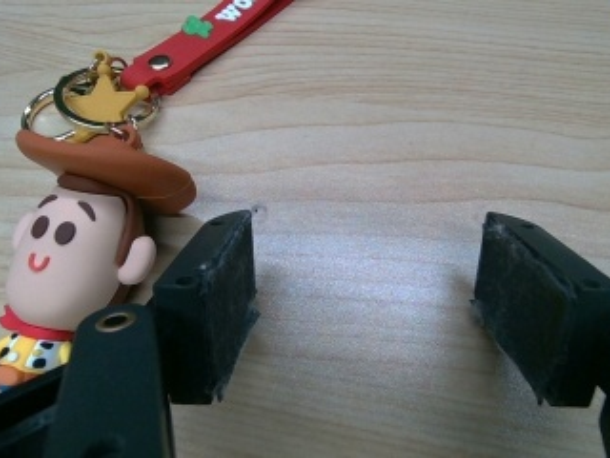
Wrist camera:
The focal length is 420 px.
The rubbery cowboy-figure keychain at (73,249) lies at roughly 9.0 centimeters from the camera.
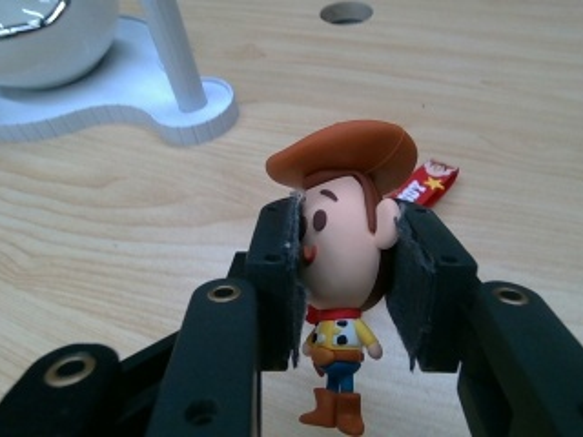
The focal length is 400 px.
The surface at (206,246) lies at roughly 21.4 centimeters from the camera.
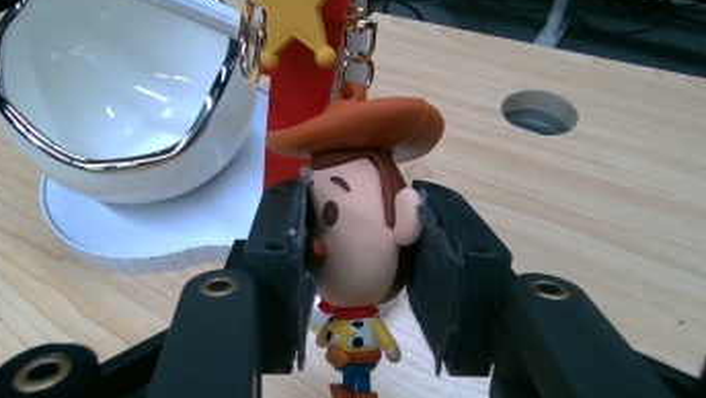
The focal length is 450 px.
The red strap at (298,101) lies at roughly 10.0 centimeters from the camera.
